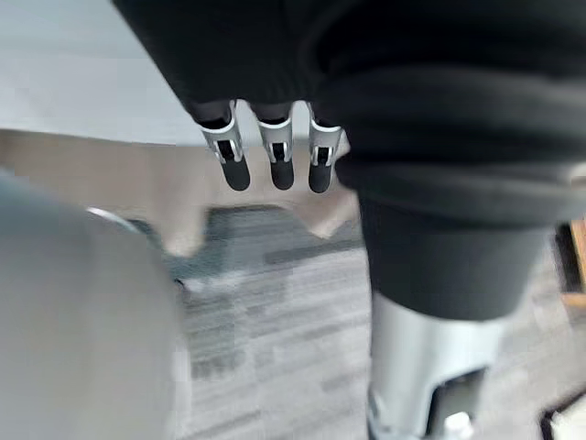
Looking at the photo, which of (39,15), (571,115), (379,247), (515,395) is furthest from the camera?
(515,395)

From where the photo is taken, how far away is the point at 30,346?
0.439 feet

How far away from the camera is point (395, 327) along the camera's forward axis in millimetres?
68

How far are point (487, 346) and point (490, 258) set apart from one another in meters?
0.03

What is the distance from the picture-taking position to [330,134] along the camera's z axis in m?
0.12

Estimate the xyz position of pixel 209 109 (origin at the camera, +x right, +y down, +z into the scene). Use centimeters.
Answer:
(-3.0, -3.9, 9.1)

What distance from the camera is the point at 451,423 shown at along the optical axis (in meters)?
0.07

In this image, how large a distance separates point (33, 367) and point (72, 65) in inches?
5.80

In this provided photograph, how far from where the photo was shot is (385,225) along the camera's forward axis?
0.06m

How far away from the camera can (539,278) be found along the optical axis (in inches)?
33.81

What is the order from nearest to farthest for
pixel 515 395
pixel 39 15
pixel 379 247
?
pixel 379 247 < pixel 39 15 < pixel 515 395

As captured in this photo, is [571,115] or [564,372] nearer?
[571,115]

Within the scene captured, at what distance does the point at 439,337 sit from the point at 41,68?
196 millimetres

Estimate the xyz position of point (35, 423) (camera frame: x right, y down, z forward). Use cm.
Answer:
(-13.2, 9.6, 13.4)

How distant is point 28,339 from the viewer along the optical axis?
134 mm

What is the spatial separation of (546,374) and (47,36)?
47.23 inches

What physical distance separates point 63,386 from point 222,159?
14.1 cm

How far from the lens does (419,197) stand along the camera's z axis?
0.05 meters

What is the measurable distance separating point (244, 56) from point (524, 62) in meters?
0.05

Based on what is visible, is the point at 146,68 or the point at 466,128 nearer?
the point at 466,128

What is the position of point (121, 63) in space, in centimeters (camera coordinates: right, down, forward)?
(-8.7, -7.9, 13.4)

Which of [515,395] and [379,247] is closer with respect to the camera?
[379,247]

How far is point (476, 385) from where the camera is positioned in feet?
0.23
